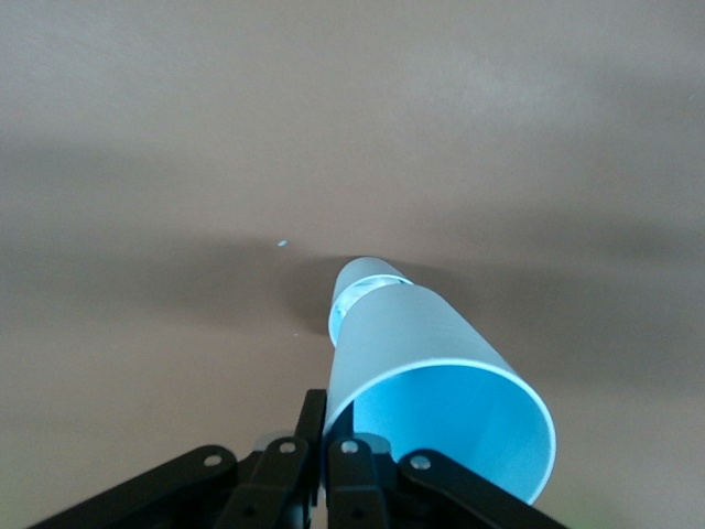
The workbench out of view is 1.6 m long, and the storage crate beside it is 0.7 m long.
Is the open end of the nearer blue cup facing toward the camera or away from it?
Its open end is facing toward the camera.
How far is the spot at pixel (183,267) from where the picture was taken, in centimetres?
36.8 centimetres
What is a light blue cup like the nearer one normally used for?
It is normally used for holding drinks.
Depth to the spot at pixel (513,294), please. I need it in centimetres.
40.7 centimetres
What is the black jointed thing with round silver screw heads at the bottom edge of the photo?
It is a gripper.
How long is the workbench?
The workbench is 1.6 m long.
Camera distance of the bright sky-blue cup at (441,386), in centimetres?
19.9 centimetres
